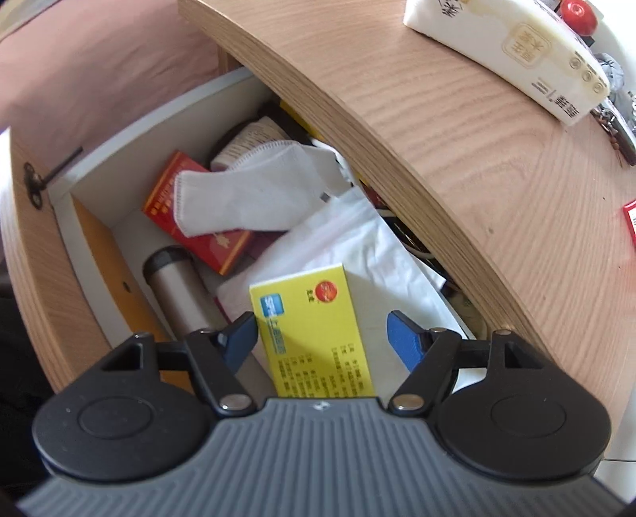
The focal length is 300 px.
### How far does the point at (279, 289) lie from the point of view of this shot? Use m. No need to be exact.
Looks like 0.13 m.

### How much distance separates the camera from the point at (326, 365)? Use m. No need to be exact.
It's about 0.12 m away.

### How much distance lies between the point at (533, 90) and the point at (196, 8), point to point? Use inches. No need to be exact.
About 9 in.

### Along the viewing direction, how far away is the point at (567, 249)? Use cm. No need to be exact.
Roughly 11 cm from the viewpoint.

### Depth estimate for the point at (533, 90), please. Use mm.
The point at (533, 90) sits about 135 mm away.

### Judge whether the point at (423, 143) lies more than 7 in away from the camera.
no

